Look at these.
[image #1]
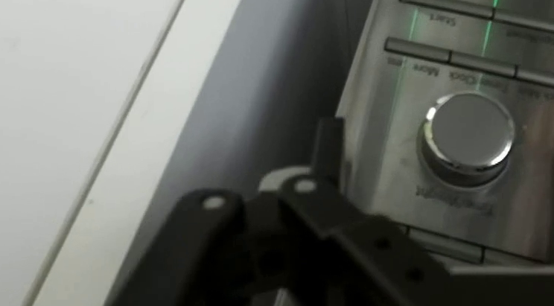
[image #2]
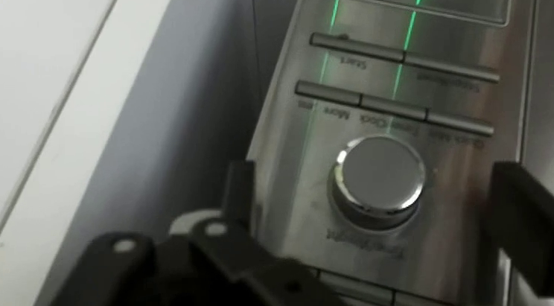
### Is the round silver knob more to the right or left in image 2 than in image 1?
left

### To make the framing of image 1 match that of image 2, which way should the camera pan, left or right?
right

